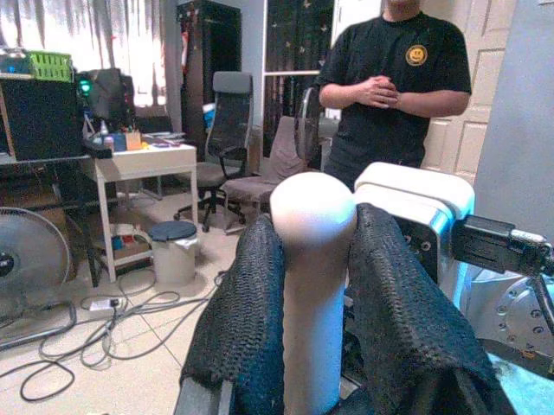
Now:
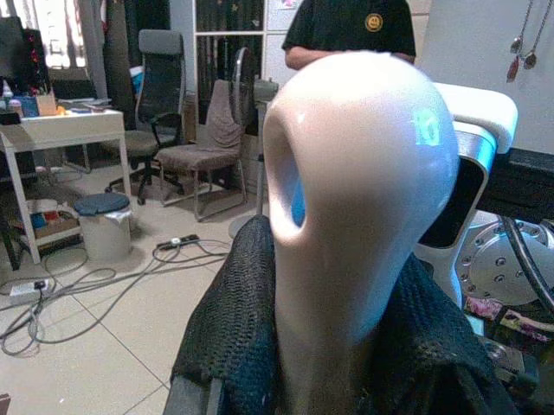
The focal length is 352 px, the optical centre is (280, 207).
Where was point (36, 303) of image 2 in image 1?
[111, 319]
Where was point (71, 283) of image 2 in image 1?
[140, 303]
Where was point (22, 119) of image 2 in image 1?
[114, 154]
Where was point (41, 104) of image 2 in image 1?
[129, 140]
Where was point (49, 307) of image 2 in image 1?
[121, 324]
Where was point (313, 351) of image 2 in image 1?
moved
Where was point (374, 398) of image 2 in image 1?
on the gripper
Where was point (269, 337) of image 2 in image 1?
on the gripper
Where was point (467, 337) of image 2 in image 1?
on the gripper
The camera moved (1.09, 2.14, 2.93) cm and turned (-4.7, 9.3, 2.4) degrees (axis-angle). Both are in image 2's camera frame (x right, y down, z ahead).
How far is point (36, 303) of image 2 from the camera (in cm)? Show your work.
Same point in image 1: (111, 319)
Lens distortion: small
With the camera's turn undone = (111, 319) rotated by (4.7, -9.3, -2.4) degrees = (44, 306)
Parallax in x = 44 − 36 = 8 px, too small to triangulate
Depth by eye ≈ 132.5 cm
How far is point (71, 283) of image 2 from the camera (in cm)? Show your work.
Same point in image 1: (140, 303)
Lens distortion: small
With the camera's turn undone = (140, 303) rotated by (4.7, -9.3, -2.4) degrees = (76, 286)
Parallax in x = 76 − 71 = 5 px, too small to triangulate
Depth by eye ≈ 144.7 cm
